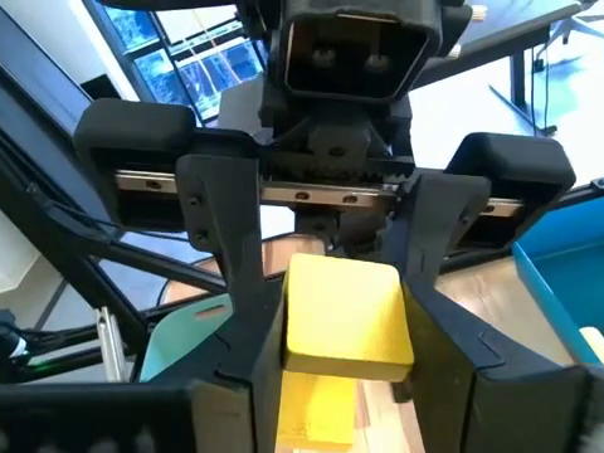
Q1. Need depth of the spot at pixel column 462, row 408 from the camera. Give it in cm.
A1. 6.2

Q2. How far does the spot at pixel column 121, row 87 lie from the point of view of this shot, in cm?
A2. 306.3

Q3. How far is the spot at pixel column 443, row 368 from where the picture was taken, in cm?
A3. 6.7

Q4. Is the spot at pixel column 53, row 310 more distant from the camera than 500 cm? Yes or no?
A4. no

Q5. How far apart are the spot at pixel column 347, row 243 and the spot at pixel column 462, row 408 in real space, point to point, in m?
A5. 0.491

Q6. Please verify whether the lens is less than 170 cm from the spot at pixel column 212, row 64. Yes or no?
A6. no

